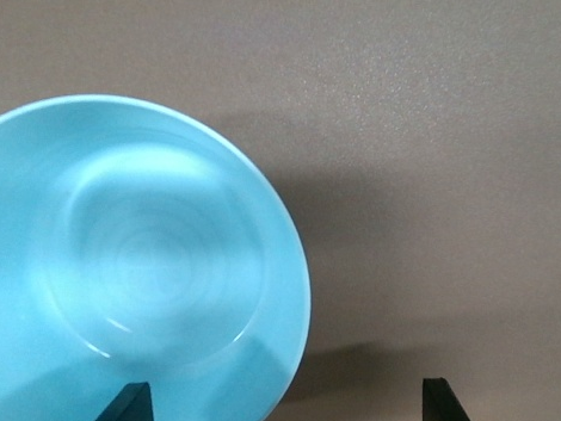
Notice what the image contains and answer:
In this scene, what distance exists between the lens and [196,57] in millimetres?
167

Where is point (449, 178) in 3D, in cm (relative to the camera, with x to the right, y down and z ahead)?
(6.3, -1.2, 16.8)

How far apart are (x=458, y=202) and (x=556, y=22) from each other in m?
0.07

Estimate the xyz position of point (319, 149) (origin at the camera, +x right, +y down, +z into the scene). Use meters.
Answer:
(0.014, -0.022, 0.169)

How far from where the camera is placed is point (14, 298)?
16.8 cm

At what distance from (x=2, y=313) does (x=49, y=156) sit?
0.187 ft

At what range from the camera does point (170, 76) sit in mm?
168

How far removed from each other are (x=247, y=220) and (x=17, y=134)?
0.07 m

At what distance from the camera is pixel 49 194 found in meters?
0.17

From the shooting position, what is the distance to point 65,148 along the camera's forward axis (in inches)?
6.16

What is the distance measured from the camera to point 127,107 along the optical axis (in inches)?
5.13

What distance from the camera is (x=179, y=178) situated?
0.17 m

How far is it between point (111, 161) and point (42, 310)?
61 millimetres

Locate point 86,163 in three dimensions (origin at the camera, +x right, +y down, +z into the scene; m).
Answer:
(-0.067, -0.016, 0.168)

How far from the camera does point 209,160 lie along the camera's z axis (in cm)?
16.5

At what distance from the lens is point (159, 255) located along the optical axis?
17.7cm

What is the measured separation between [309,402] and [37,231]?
0.394ft

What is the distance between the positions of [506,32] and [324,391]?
0.15 metres
